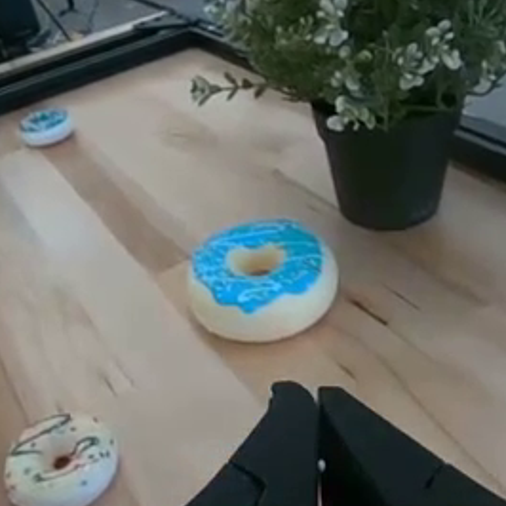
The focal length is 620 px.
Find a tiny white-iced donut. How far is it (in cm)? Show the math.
Pixel: (59, 467)
Edge pixels: (6, 466), (116, 466)
Span in the image = 116 - 6 = 110 px
Real span ≈ 4.7 cm
Depth = focal length × real span / span in the image = 620 × 4.7 / 110 = 26.5 cm
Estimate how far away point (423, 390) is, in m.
0.281
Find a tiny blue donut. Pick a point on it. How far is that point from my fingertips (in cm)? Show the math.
Where the fingertips would meet: at (315, 407), depth ≈ 10.9 cm
Tiny blue donut: at (48, 128), depth ≈ 55.7 cm
Forward = object depth - fingertip depth = 55.7 - 10.9 = 44.8 cm
Right of the fingertips ≈ -19.7 cm
Down from the fingertips ≈ -17.5 cm
Straight-line distance = √(forward² + right² + down²) = √(44.8² + (-19.7)² + (-17.5)²) = 52.0 cm
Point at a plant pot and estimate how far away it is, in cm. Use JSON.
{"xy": [387, 162], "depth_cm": 34.4}
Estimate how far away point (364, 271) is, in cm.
35.5
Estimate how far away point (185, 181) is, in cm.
46.7
